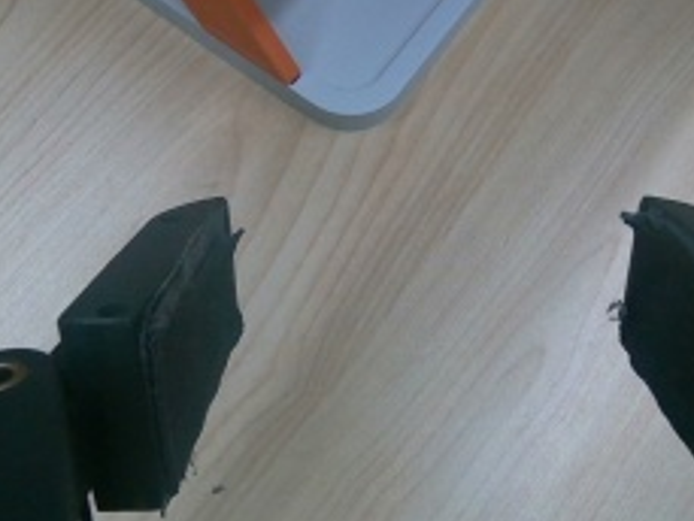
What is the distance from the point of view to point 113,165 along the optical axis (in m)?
0.23

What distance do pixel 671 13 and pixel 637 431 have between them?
162 millimetres

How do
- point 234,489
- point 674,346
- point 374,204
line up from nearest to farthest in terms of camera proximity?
1. point 674,346
2. point 234,489
3. point 374,204

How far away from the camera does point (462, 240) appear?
0.739 ft

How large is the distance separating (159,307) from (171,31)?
7.54 inches

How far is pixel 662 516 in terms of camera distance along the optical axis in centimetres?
20.4

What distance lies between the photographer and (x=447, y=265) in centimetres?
22.3

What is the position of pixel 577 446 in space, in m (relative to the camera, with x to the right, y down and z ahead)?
(0.075, 0.061, 0.209)

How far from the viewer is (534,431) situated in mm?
210

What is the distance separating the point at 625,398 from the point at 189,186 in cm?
16.4

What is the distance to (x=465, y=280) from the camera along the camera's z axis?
22.2 cm

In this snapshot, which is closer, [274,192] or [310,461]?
[310,461]

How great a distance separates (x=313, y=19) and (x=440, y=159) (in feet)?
0.22

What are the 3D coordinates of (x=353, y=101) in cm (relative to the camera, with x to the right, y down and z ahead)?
(0.3, -5.5, 22.6)

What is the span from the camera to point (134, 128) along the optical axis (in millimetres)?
233

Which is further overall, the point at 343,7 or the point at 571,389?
the point at 343,7

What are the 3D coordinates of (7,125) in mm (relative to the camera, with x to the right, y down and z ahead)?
(-116, -46, 233)

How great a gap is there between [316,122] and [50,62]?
97mm

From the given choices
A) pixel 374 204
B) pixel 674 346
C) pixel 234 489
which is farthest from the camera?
pixel 374 204

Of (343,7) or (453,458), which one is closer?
(453,458)

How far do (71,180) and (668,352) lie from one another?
0.653 feet

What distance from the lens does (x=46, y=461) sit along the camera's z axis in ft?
0.20

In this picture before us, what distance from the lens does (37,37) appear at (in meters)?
0.24
